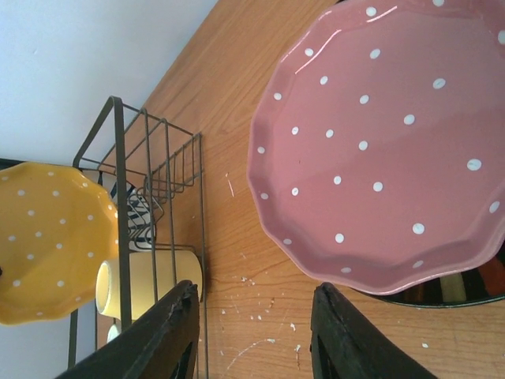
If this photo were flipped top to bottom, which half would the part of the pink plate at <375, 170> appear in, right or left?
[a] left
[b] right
b
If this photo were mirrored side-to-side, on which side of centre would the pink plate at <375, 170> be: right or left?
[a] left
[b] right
a
